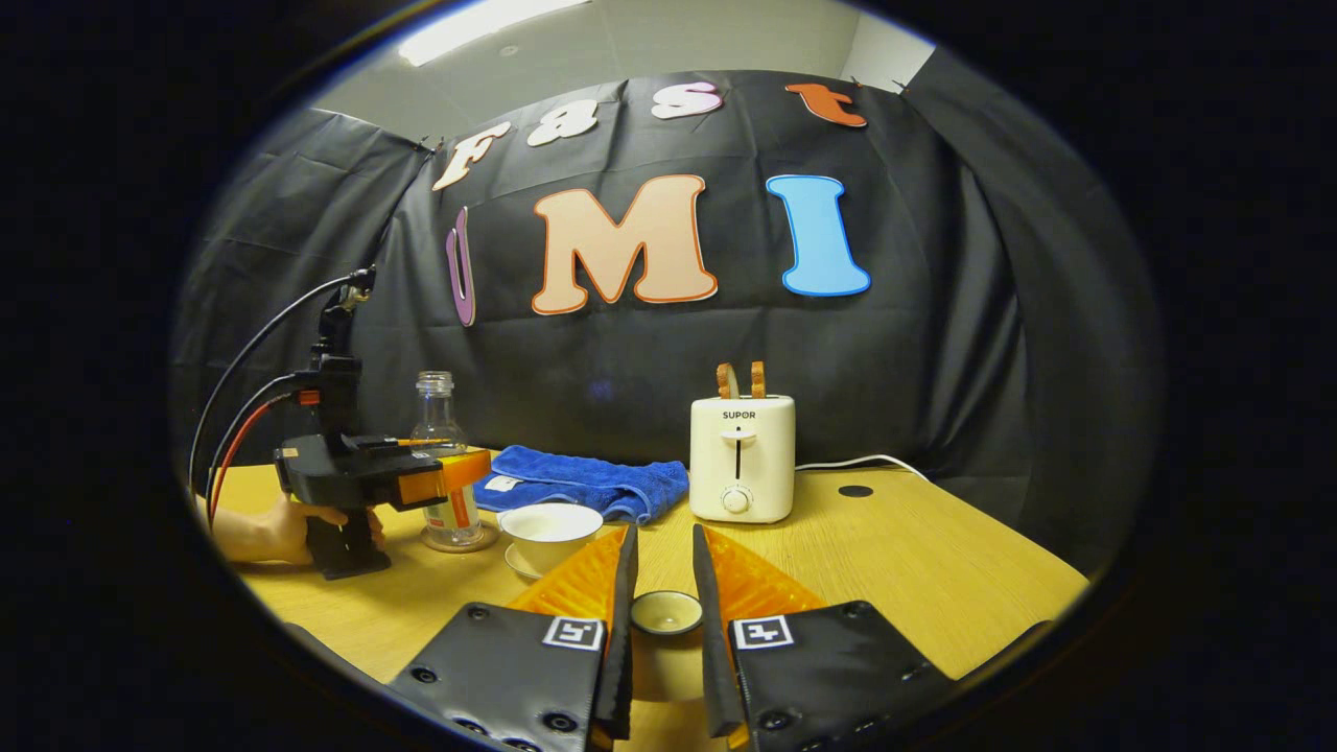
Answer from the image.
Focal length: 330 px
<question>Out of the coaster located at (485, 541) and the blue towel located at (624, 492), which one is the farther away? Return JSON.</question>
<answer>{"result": "blue towel"}</answer>
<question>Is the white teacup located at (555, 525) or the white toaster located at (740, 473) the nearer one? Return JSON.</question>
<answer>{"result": "white teacup"}</answer>
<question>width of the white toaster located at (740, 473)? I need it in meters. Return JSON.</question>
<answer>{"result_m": 0.124}</answer>
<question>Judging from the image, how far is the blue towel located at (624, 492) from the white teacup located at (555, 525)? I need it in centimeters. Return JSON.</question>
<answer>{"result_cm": 15.9}</answer>
